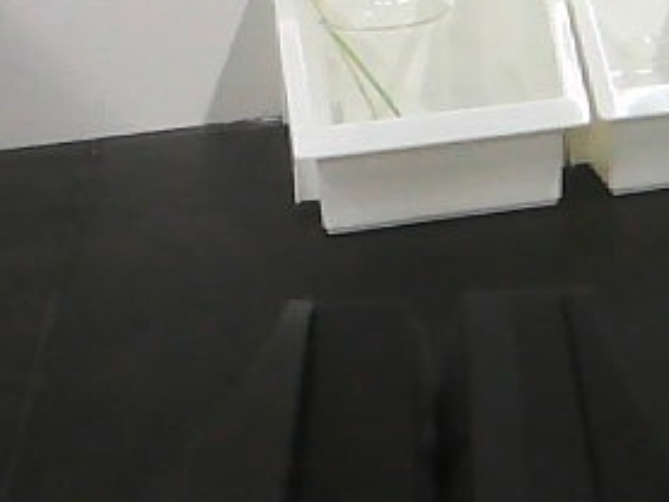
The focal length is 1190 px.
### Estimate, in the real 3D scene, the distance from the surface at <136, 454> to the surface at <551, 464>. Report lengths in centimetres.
40.5 centimetres.

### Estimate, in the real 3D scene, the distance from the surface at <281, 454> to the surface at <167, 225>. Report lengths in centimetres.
59.0 centimetres.

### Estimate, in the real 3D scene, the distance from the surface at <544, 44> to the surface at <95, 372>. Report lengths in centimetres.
28.0 centimetres.

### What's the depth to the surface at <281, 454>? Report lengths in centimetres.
9.1 centimetres.

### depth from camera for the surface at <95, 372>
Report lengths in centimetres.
53.9 centimetres.

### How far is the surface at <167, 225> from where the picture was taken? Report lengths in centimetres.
67.4 centimetres.

